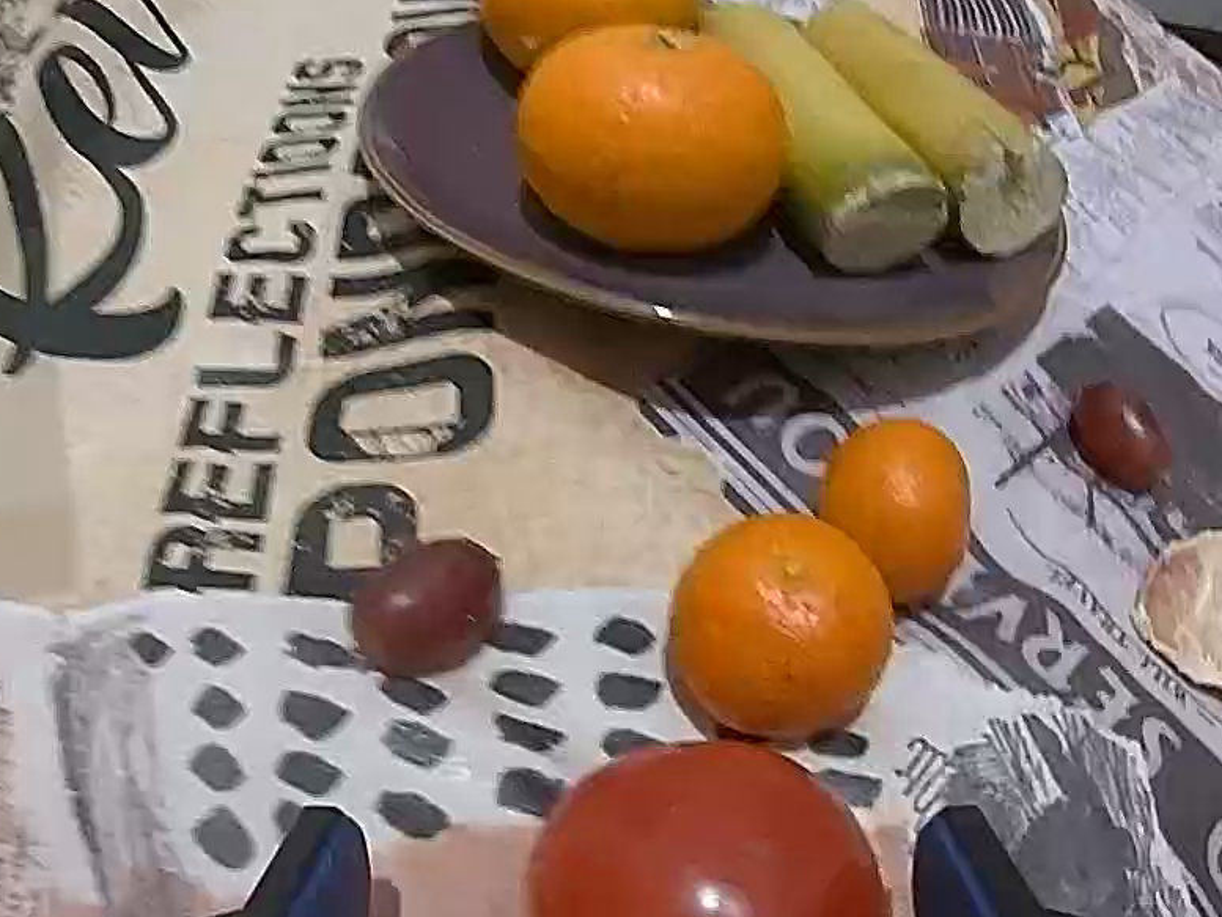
Q1. Which one's further back, the tomato @ (708,903) or the orange @ (779,612)? Answer in a sentence.
A1. Comparing how far the tomato @ (708,903) and the orange @ (779,612) are from the camera, the farther is the orange.

Q2. How wide does the hand have to open to take the dark reddish fruit @ (428,604)? No need to be exact. Answer in a sentence.
A2. To grasp the dark reddish fruit @ (428,604), the gripper must open about 3 cm.

Q3. Give an estimate of the distance between the orange @ (779,612) and the tomato @ (708,903). No need to be exact. Answer in a sentence.
A3. Between the orange @ (779,612) and the tomato @ (708,903), the distance is 5 cm.

